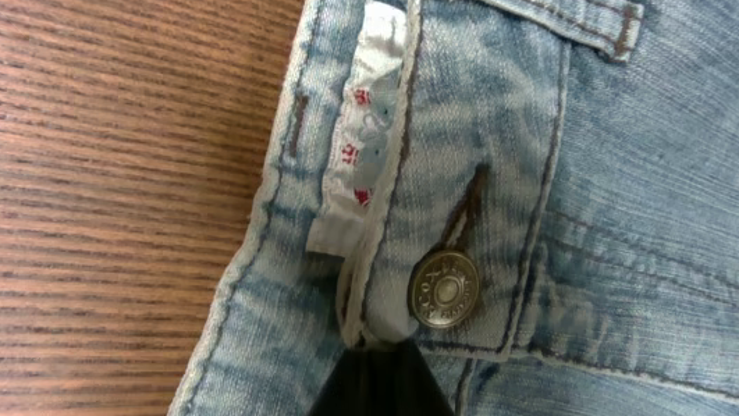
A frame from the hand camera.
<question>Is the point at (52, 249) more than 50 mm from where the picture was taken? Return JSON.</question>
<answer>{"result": true}</answer>
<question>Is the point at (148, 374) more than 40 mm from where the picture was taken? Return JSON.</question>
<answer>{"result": true}</answer>
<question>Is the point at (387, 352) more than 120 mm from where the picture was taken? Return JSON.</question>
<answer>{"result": false}</answer>
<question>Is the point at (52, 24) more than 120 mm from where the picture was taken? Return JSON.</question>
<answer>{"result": false}</answer>
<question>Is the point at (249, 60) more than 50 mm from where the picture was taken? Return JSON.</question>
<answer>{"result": true}</answer>
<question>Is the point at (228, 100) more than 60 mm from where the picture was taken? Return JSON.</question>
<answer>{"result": true}</answer>
